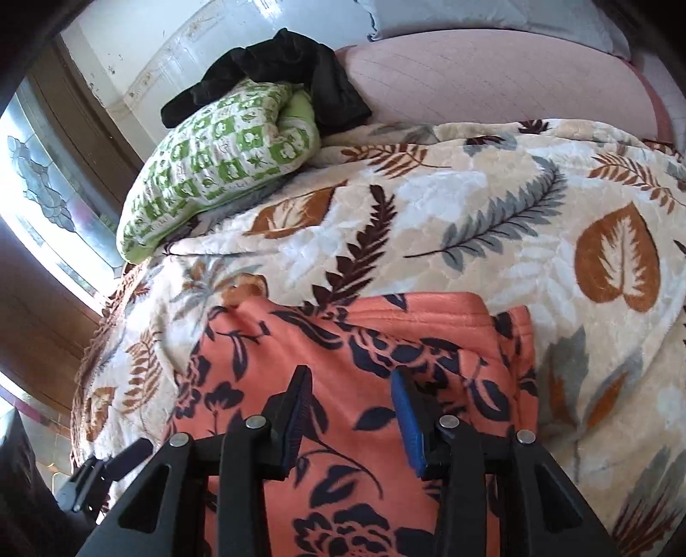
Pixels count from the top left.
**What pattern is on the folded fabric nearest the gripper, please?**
Dark flowers and leaves

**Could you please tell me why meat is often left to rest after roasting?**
Resting helps the meat keep more of its juices when it is cut.

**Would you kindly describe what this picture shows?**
Black gripper fingers, one with a blue edge, are in front of a folded coral cloth with a dark floral print on a bed with a leaf-patterned cover, with a green and white bundle, a black cloth and pillows behind.

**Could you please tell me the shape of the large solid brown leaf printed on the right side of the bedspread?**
Heart-shaped, with a pointed tip

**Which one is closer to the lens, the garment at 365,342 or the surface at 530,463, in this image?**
The surface at 530,463.

